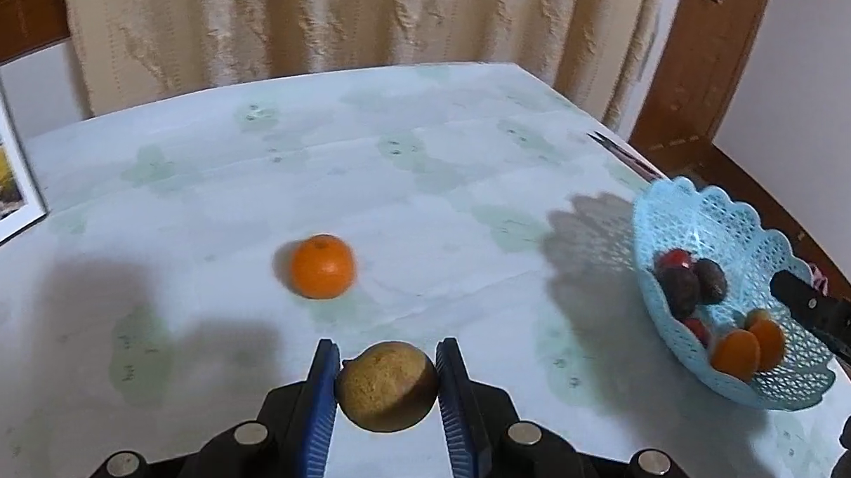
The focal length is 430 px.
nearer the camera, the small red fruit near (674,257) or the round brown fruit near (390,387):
The round brown fruit
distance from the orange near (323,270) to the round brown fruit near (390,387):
14.5cm
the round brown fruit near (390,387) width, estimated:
2.6cm
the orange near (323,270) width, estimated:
3.7cm
